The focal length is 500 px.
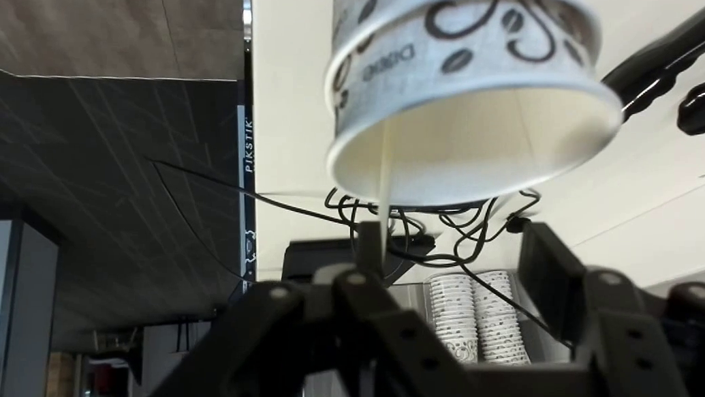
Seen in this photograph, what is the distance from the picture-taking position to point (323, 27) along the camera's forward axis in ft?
0.961

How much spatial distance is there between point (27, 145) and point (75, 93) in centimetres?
48.8

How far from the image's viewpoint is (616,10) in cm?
30.9

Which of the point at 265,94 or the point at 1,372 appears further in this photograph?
the point at 1,372

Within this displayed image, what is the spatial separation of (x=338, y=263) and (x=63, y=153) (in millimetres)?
1761

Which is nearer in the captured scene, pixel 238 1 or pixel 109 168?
pixel 238 1

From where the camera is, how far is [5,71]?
1551 mm

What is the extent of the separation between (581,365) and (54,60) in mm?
1765

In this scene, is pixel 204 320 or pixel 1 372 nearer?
pixel 1 372

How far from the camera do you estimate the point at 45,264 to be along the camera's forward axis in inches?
110.22

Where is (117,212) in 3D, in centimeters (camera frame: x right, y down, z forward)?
(-126.2, 7.6, 271.0)

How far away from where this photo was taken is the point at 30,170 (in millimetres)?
2181

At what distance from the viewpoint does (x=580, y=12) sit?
13.4 centimetres

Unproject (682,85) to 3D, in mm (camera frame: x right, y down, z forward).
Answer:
(278, -95, 418)

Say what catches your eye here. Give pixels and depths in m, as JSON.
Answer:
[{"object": "pale thin utensil", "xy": [386, 168], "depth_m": 0.180}]

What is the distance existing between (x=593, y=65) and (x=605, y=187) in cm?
59.5

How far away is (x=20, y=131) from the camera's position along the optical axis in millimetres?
1881

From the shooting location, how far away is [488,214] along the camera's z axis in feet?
2.275
